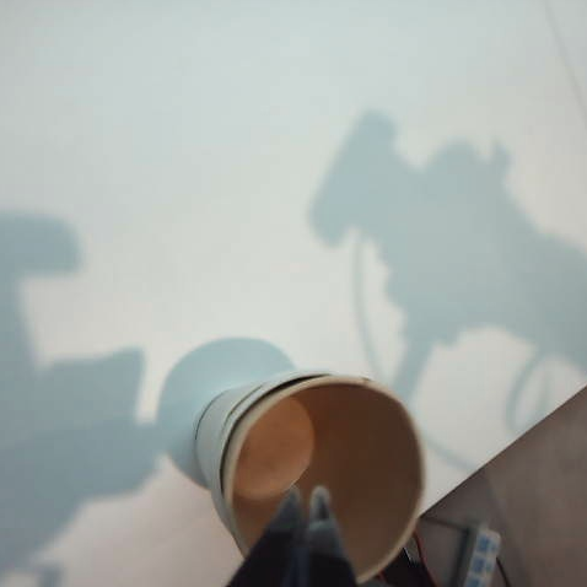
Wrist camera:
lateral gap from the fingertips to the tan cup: 0.8 inches left
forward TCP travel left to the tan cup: 6.2 inches
